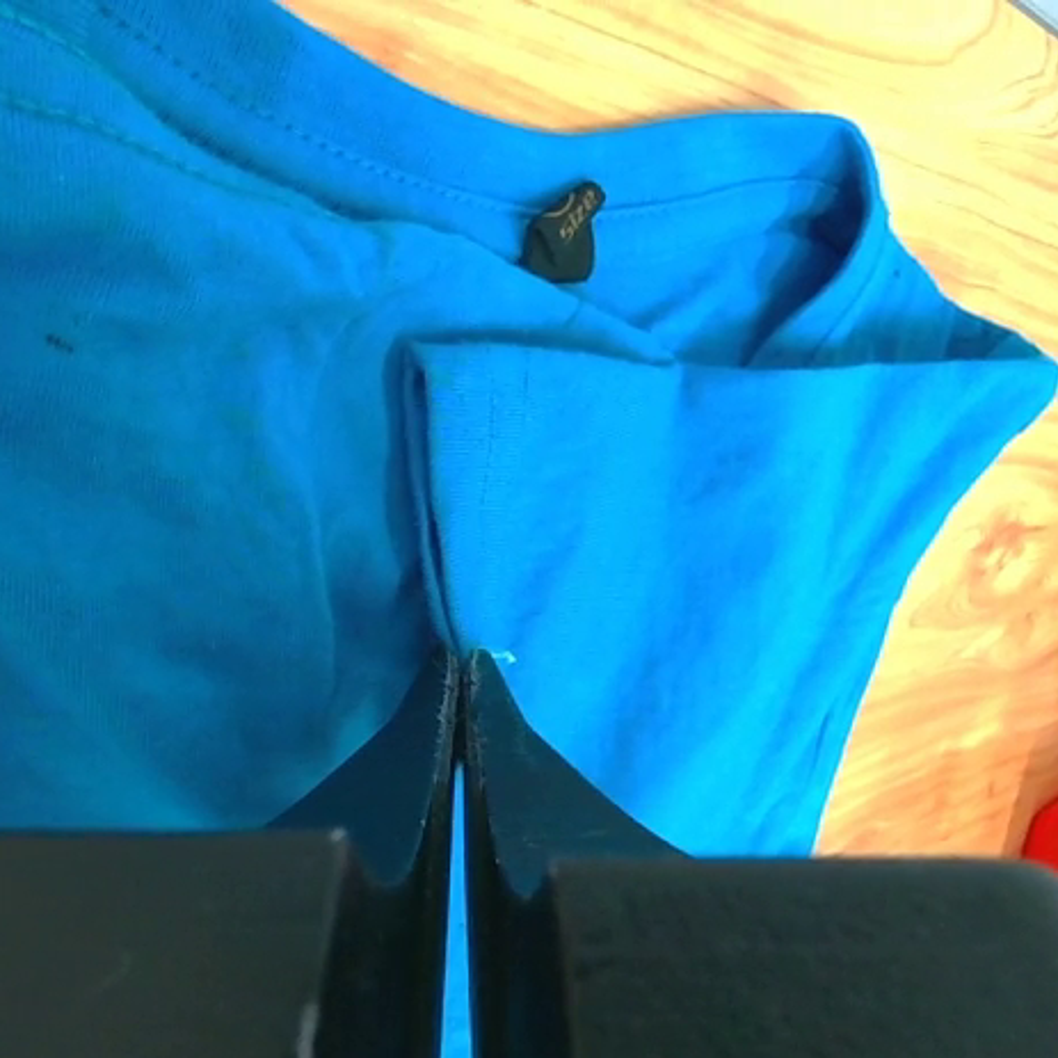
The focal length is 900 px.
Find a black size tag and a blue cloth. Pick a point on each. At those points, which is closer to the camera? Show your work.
Black size tag: at (558, 234), depth ≈ 14.5 cm
Blue cloth: at (158, 401), depth ≈ 11.2 cm
Depths: 11.2 < 14.5
Answer: blue cloth
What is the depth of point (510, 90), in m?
0.142
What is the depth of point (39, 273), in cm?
9.8
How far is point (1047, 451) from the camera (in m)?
0.318
